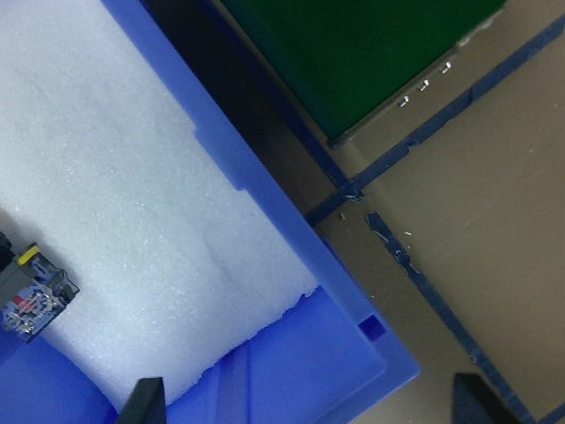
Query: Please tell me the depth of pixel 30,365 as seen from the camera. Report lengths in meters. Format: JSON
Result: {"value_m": 0.29}
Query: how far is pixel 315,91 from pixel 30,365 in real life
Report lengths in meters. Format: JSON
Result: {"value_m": 0.23}
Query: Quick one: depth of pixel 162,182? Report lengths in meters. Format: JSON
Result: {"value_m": 0.30}
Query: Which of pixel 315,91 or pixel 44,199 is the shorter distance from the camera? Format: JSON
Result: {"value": "pixel 315,91"}
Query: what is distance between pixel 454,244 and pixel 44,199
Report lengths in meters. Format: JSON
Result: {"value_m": 0.27}
